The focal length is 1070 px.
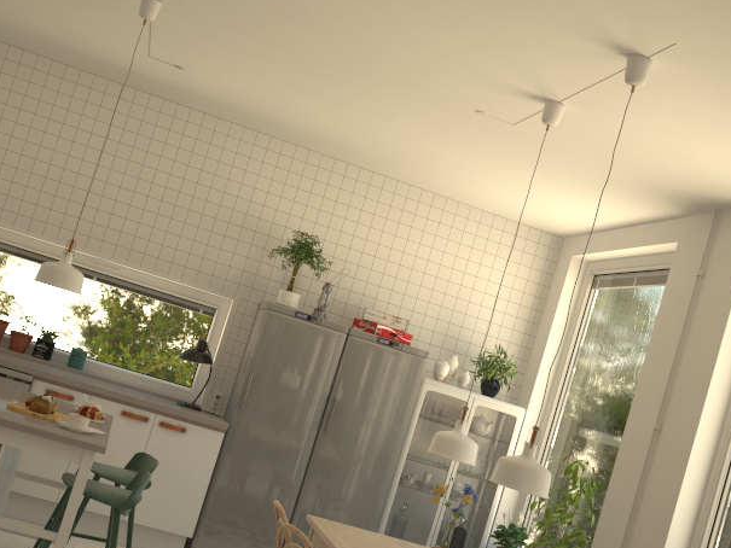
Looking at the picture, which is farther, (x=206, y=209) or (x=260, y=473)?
(x=206, y=209)

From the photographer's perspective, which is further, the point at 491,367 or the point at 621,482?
the point at 491,367

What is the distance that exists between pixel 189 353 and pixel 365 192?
171 cm

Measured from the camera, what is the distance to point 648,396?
5.97 m

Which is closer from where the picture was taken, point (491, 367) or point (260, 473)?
point (260, 473)

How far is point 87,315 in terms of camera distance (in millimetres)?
7427

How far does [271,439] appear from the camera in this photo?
6.96 m

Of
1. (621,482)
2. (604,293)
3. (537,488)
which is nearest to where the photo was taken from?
(537,488)

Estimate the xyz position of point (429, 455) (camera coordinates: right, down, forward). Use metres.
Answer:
(0.44, 1.24, 7.25)

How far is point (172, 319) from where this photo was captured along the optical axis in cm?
755

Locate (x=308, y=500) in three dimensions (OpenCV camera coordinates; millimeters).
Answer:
(-373, 1489, 7002)

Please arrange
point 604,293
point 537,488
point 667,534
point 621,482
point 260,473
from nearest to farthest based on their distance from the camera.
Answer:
point 537,488 → point 667,534 → point 621,482 → point 260,473 → point 604,293

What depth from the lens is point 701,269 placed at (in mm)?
5801

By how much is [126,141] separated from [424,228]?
2176 mm

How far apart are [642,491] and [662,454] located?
0.25 meters

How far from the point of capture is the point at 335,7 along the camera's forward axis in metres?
4.53

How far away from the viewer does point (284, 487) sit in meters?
6.97

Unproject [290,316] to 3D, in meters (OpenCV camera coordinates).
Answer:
(-0.49, 0.28, 7.02)

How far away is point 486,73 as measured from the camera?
4767mm

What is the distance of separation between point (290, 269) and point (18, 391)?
242 cm

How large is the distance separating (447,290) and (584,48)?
3.80 m

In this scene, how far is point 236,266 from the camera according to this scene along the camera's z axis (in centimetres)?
748

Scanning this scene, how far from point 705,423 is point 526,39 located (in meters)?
2.31
